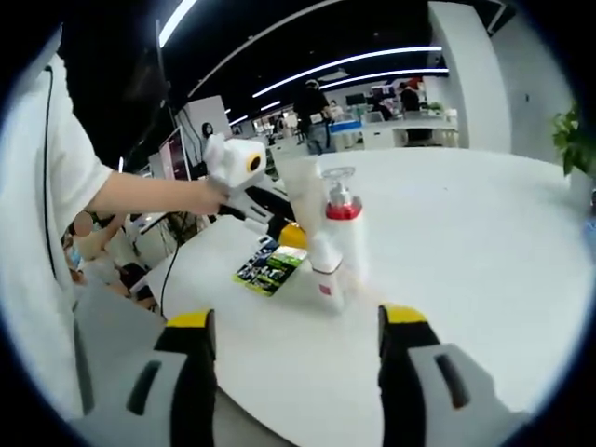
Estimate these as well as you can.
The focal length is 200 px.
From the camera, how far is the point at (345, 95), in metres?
4.356 metres.
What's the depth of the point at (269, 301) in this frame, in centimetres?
28.4 centimetres.
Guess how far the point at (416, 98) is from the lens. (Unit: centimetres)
265.4 centimetres.
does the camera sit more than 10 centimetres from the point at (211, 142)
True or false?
True.
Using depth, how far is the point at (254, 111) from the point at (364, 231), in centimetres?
559.7 centimetres.
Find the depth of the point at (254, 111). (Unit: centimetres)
472.0 centimetres.
